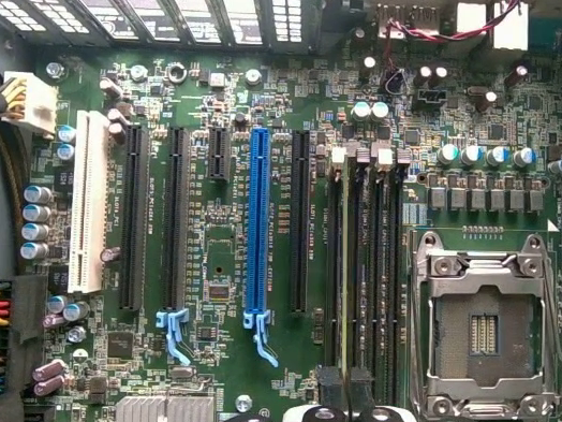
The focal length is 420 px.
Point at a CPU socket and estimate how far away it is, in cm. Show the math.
Pixel: (483, 328)
Endpoints: (486, 418), (491, 252)
Size in pixels = sqrt((491 - 486)**2 + (418 - 252)**2) = 166 px
Real size ~ 8.4 cm
Distance = focal length * real size / size in pixels = 420 * 8.4 / 166 = 21.3 cm
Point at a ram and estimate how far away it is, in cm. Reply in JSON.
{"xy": [346, 268], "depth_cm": 21.3}
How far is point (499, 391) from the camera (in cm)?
21.2
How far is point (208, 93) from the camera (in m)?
0.218
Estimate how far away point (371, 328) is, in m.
0.212
